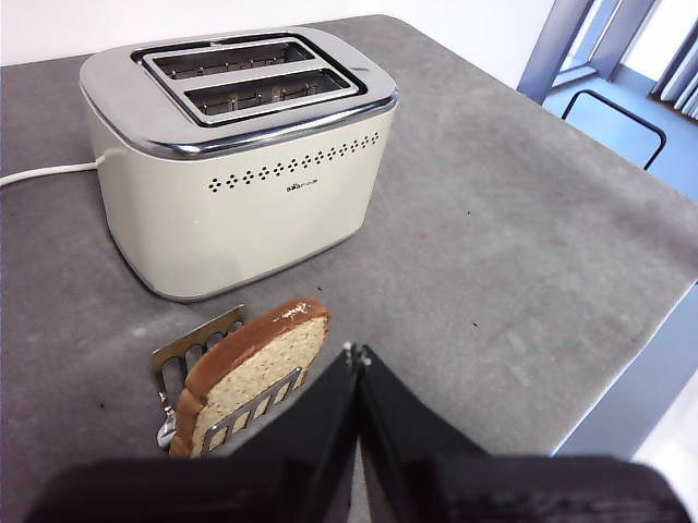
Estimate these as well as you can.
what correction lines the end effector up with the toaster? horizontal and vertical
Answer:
Left by 8.9 centimeters and up by 1.3 centimeters
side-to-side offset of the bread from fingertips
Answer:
Left by 5.9 centimeters
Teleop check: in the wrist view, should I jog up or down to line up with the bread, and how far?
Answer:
Down by 8.8 centimeters
